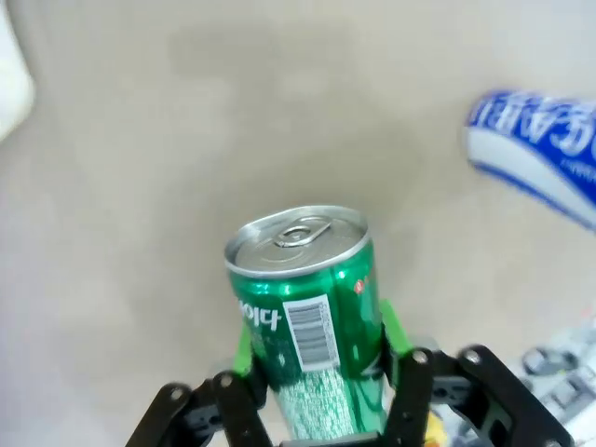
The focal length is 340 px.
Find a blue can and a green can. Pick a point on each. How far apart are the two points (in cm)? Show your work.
Blue can: at (531, 140), depth ≈ 11.1 cm
Green can: at (301, 263), depth ≈ 9.8 cm
Difference in the image plane ≈ 10.4 cm
Depth difference = 11.1 - 9.8 = 1.3 cm
Straight-line distance = √(difference in the image plane² + depth difference²) = √(10.4² + 1.3²) = 10.5 cm
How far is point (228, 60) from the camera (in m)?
0.13
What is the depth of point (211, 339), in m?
0.20
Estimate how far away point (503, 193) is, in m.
0.18
